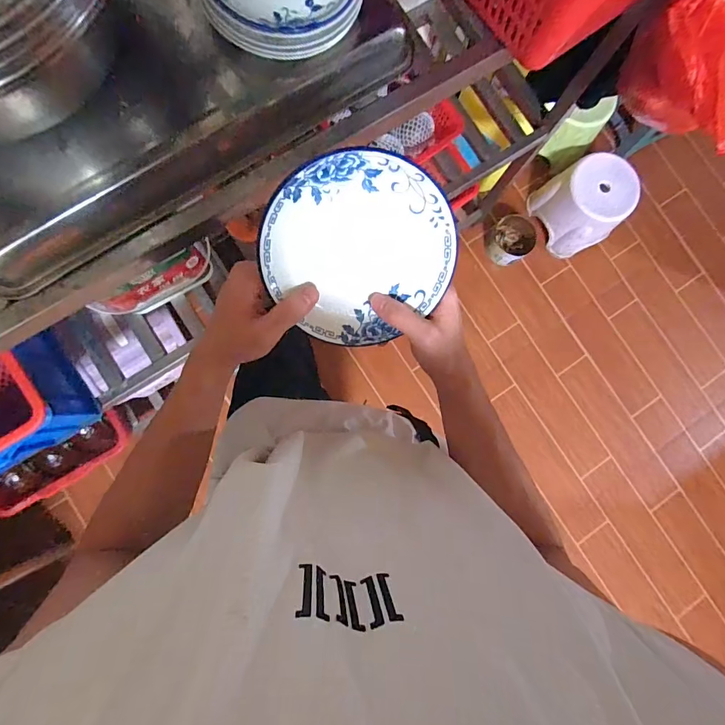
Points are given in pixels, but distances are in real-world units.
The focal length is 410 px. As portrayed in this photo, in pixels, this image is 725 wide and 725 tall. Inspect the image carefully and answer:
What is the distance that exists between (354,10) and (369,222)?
0.284 meters

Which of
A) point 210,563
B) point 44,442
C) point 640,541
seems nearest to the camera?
point 210,563

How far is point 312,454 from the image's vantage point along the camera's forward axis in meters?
0.405

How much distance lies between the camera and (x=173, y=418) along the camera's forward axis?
0.382 m

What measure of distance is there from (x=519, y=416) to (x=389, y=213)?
1.295m

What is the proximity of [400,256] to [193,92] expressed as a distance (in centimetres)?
31.2

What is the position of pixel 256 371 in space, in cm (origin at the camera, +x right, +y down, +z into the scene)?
(-19.5, 1.7, 76.3)

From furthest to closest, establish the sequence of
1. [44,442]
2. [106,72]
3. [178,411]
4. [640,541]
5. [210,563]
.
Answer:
[640,541] > [44,442] > [106,72] > [178,411] > [210,563]

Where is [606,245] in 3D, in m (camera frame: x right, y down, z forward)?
(0.874, -0.418, 1.483)

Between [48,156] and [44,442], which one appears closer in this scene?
[48,156]

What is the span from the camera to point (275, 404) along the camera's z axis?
0.589 m

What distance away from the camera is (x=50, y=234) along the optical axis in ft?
1.474

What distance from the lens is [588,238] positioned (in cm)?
139.0

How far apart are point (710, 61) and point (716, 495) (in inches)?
62.53

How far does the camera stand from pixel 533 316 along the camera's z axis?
5.019 ft

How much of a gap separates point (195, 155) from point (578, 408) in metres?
1.435

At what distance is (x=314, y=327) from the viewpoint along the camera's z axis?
0.373m

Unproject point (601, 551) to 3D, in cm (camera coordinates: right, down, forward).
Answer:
(81.3, 64.4, 141.0)

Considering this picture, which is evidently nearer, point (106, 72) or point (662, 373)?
point (106, 72)

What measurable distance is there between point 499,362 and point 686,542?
34.72 inches

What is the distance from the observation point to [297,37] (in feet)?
1.427

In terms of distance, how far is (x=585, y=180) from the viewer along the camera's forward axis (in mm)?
1308

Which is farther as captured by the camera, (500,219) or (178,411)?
(500,219)
